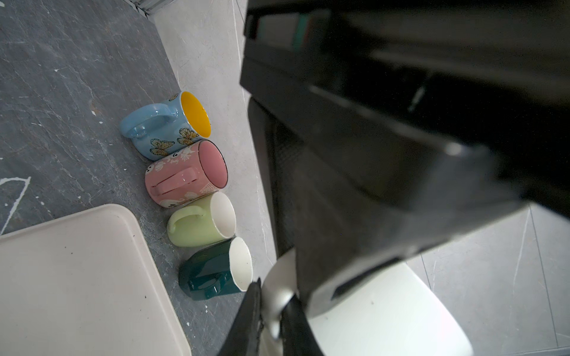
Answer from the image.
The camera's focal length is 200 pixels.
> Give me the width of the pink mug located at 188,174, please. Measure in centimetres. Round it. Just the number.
8
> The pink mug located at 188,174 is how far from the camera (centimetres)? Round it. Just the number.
31
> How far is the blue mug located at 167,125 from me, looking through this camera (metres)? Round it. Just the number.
0.32
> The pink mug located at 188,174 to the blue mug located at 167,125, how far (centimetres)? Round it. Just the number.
9
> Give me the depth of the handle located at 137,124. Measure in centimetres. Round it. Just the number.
29
